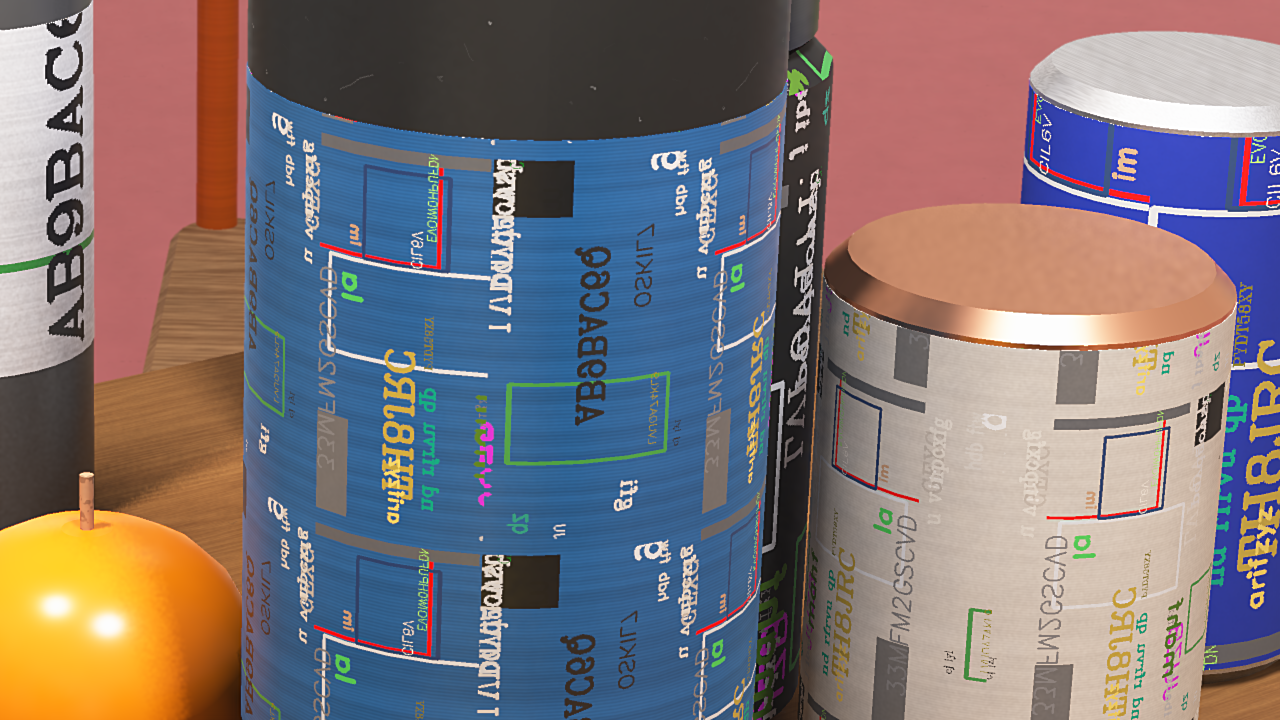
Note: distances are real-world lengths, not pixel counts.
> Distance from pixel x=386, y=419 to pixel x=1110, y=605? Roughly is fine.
about 6 inches
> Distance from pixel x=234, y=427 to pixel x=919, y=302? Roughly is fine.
about 11 inches
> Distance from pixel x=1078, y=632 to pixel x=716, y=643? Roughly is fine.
about 3 inches
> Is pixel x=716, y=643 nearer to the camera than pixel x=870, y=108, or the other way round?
pixel x=716, y=643
